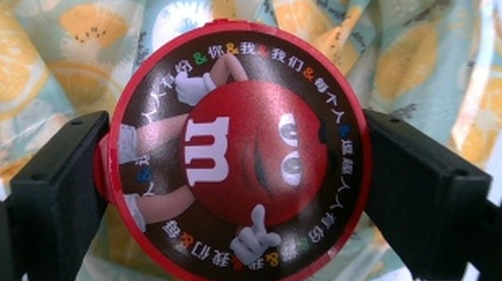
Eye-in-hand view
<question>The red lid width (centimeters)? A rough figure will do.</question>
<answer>Best guess: 6 centimeters.</answer>
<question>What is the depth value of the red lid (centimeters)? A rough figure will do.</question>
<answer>8 centimeters or so.</answer>
